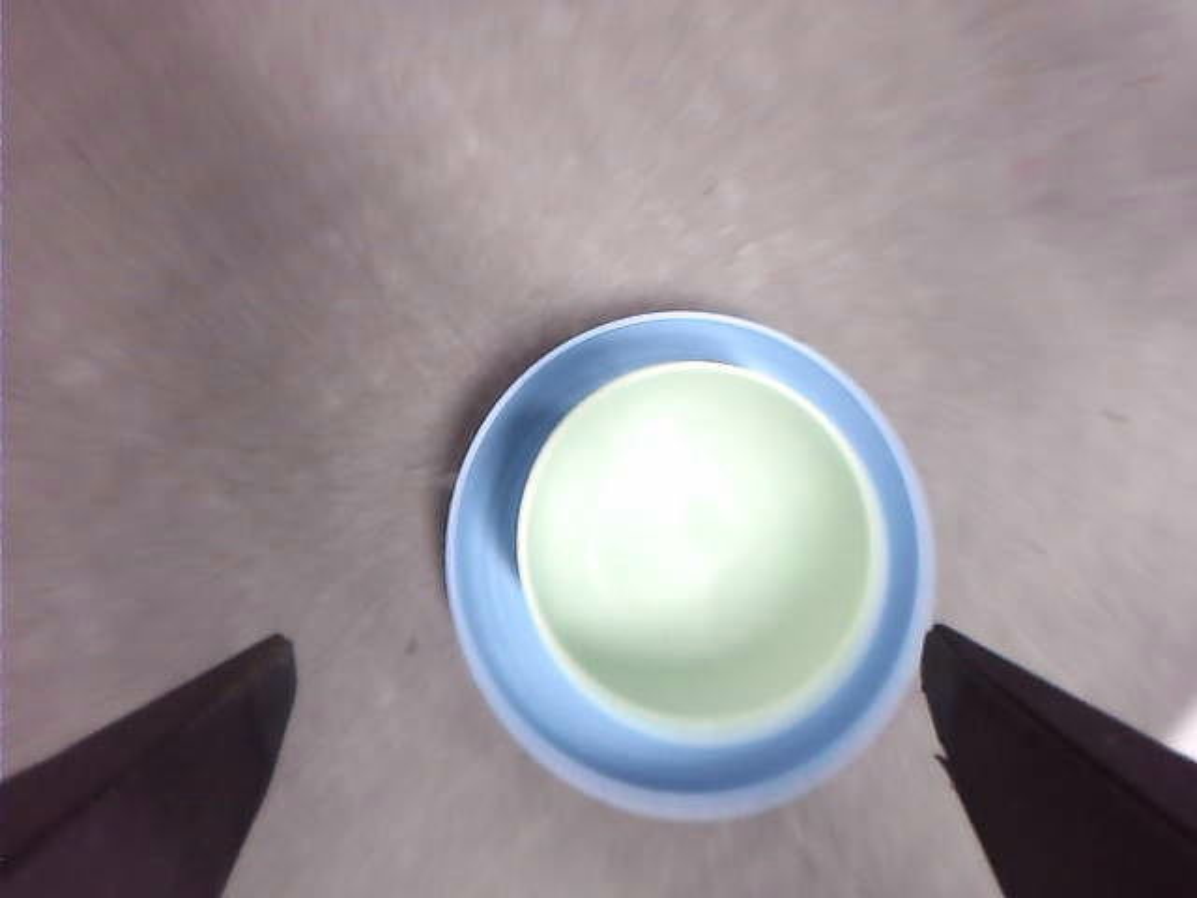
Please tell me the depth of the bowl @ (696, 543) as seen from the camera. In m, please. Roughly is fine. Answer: 0.36 m
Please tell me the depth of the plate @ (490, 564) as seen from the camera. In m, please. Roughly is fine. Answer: 0.34 m
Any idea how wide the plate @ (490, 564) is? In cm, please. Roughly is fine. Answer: 20 cm
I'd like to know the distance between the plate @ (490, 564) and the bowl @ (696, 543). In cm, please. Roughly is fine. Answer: 9 cm
